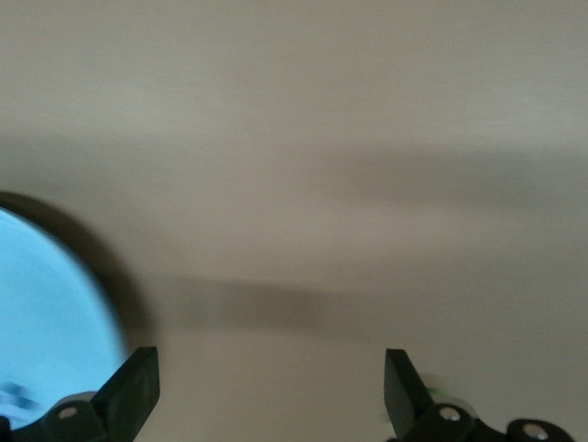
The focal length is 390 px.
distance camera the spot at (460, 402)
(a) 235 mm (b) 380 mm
(a)
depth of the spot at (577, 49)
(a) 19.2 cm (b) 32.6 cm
(a)
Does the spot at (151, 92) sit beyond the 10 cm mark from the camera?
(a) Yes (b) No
(a)
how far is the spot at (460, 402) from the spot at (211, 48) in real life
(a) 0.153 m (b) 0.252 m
(b)
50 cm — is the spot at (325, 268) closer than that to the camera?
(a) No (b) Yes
(b)
